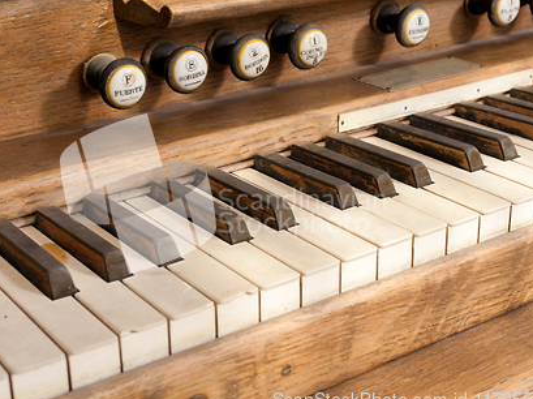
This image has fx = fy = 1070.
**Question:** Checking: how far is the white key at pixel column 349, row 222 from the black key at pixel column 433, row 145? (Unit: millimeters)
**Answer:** Just about 118 millimeters.

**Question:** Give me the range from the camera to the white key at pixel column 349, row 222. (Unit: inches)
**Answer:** Approximately 24 inches.

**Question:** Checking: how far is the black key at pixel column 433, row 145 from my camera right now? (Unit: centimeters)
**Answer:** Estimated at 70 centimeters.

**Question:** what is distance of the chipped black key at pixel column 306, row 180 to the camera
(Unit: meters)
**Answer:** The chipped black key at pixel column 306, row 180 sits about 0.65 meters away.

